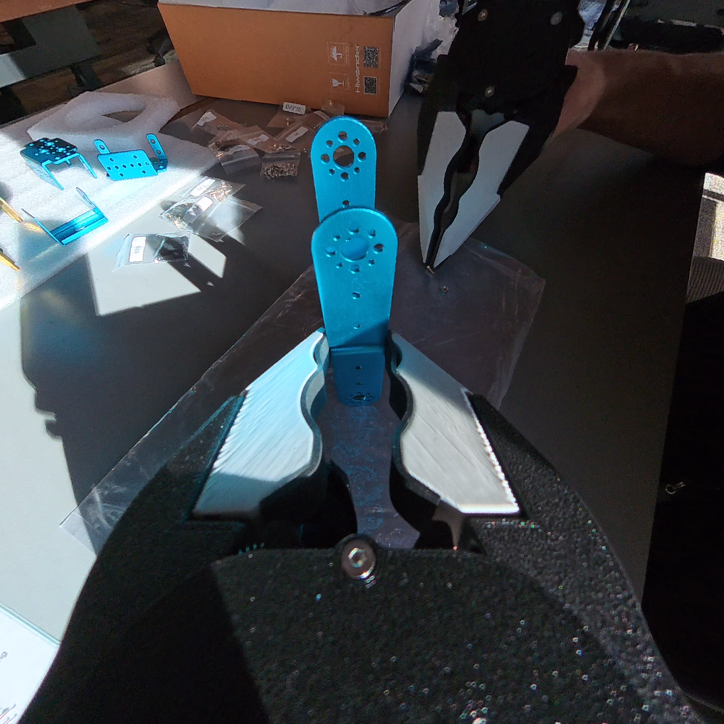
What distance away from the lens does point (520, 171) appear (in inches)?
7.91

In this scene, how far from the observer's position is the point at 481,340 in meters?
0.214

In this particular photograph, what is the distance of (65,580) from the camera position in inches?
5.72

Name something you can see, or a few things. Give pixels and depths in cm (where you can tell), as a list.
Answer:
- U-shaped bracket (354,282): 10.6 cm
- dark tabletop (587,274): 24.6 cm
- small nut (431,270): 24.7 cm
- orange cardboard box (282,54): 36.1 cm
- clear plastic sheet (490,313)

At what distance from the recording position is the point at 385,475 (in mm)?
169

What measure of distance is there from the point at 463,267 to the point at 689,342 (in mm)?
165

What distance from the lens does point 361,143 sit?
90mm

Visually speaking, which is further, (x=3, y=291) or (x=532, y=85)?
(x=3, y=291)

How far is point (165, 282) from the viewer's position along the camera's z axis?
244 mm

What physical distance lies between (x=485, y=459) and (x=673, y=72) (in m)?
0.401

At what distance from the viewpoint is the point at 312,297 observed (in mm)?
235

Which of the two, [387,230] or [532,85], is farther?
[532,85]

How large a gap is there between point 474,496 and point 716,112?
44.1cm

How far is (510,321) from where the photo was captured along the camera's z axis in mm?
223

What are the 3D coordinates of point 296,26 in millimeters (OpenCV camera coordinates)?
(-73, -372, 337)

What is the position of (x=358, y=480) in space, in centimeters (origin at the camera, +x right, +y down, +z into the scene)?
(-0.2, 6.5, 16.8)

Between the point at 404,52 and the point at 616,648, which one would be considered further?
the point at 404,52

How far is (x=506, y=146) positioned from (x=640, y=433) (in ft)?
0.652
